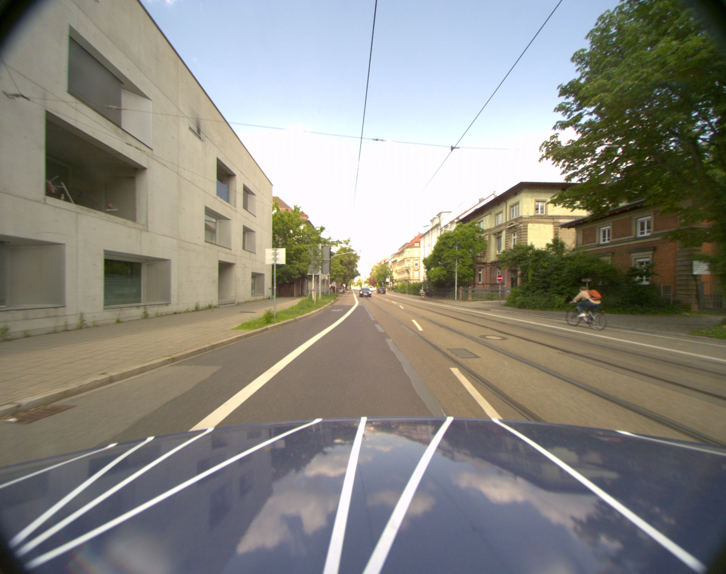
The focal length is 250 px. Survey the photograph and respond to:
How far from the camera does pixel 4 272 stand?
6809 millimetres

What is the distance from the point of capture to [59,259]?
772cm

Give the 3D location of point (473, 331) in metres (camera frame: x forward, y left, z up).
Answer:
(9.23, -3.94, -1.52)

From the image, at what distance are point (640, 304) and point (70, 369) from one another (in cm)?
2459

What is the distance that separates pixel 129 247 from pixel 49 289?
3031 mm

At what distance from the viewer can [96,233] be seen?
28.8 ft

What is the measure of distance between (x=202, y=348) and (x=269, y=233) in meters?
21.4

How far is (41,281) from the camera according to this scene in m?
7.41

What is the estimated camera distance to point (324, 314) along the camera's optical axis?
15840mm

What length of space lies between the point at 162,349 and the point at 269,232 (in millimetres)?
21379

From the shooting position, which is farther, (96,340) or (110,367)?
(96,340)

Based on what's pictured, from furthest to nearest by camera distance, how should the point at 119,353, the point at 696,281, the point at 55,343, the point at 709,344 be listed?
the point at 696,281
the point at 709,344
the point at 55,343
the point at 119,353

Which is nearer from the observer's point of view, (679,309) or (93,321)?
(93,321)

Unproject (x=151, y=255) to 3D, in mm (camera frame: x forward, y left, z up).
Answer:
(11126, 9301, 1510)

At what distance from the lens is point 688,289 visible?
49.4ft

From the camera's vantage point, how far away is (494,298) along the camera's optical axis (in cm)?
2851

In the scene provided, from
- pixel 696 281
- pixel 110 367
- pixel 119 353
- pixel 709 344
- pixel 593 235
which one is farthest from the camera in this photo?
pixel 593 235

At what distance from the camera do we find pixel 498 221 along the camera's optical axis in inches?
1337

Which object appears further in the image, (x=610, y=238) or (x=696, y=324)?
(x=610, y=238)

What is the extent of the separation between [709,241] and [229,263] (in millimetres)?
23663

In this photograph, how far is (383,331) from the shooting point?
9205 mm

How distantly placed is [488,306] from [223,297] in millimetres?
22246

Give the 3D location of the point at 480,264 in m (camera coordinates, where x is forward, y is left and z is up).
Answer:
(35.45, -16.14, 3.43)
